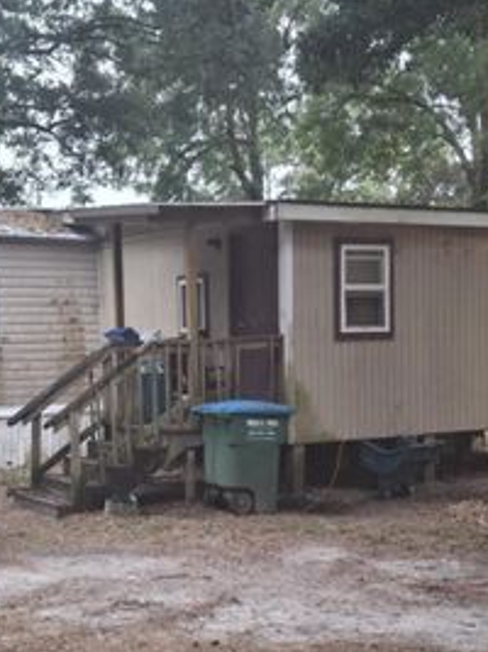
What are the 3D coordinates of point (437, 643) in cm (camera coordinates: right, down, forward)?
(105, 172, 577)

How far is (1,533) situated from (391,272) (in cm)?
523

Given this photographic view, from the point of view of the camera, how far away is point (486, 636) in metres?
5.97

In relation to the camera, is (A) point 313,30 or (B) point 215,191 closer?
(A) point 313,30

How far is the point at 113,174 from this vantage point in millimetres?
25559

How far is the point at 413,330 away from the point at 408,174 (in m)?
19.8

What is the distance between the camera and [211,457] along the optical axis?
1044 centimetres

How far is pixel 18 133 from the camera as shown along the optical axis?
24.1 metres

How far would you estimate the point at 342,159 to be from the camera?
28226 mm

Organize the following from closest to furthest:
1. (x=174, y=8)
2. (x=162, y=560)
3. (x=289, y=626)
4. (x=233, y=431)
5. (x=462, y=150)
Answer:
(x=289, y=626) → (x=162, y=560) → (x=233, y=431) → (x=174, y=8) → (x=462, y=150)

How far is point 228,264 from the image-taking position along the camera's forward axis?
13493 mm

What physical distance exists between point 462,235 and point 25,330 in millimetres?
5603

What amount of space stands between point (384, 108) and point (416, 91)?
0.95 meters

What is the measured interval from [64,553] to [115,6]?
18.4m

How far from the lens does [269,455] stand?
34.2 ft

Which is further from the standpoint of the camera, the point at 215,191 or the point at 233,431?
the point at 215,191

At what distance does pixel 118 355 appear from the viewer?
36.4 feet

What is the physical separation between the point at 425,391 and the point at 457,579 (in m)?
4.89

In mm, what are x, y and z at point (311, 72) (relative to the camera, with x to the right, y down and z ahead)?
(637, -2422, 10631)

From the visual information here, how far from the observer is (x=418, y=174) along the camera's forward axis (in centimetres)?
3114

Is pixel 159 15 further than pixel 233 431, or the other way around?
pixel 159 15

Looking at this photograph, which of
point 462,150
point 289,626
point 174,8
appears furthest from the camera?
point 462,150

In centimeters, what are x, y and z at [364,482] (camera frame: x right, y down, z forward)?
(139, 181, 1244)
